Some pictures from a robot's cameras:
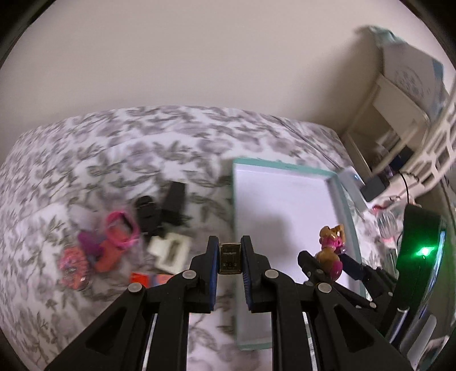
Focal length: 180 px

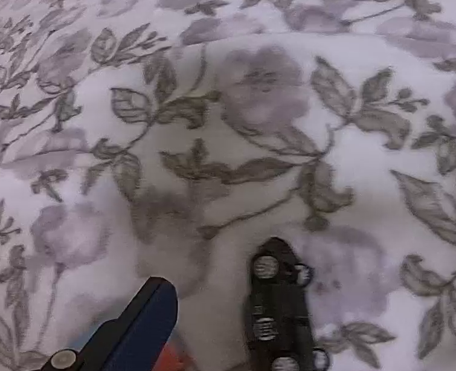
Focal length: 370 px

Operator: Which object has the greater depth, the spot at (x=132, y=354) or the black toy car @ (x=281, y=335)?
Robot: The black toy car @ (x=281, y=335).
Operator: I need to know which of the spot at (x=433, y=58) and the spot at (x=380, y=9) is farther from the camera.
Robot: The spot at (x=380, y=9).
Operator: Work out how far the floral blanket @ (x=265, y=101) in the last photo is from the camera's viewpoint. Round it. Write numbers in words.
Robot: Twenty-three centimetres.
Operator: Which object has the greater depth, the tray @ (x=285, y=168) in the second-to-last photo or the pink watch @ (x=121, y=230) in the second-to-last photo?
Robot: The tray.
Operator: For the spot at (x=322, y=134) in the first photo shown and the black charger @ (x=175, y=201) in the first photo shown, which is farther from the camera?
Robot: The spot at (x=322, y=134) in the first photo shown.
